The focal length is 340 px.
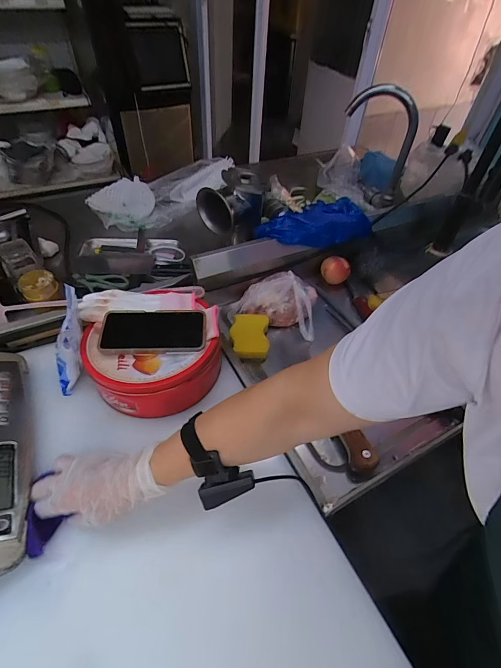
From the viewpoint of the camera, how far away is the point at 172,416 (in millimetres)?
569

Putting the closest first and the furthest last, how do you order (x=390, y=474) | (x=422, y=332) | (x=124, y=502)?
(x=422, y=332) < (x=124, y=502) < (x=390, y=474)

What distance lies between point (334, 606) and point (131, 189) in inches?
42.04

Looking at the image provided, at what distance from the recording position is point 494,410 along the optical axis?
7.90 inches

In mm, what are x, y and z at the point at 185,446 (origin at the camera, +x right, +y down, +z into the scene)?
(-77, 134, 405)

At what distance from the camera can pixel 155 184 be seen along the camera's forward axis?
1106mm

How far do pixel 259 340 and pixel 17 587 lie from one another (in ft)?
1.616

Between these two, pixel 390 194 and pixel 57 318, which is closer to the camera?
pixel 57 318

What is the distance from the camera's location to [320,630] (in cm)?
43.5

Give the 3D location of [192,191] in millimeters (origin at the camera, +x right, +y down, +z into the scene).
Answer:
(-175, -428, 1021)

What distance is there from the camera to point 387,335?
25.4 centimetres

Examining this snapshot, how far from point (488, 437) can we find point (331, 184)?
1.269 m

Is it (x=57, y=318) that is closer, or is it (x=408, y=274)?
(x=57, y=318)

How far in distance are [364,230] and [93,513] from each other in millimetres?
774

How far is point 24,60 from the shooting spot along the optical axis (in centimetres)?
167.6

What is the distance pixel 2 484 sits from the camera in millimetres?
451

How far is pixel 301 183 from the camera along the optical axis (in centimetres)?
128.5

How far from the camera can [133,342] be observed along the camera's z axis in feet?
1.767

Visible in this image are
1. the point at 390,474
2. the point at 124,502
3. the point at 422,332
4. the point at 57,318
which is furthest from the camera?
the point at 57,318

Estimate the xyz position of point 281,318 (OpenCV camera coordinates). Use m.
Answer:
(0.065, -0.034, 0.721)

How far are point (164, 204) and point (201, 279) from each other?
0.480 m

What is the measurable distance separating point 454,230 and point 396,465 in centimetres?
72.7

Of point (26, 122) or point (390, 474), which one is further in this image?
point (26, 122)
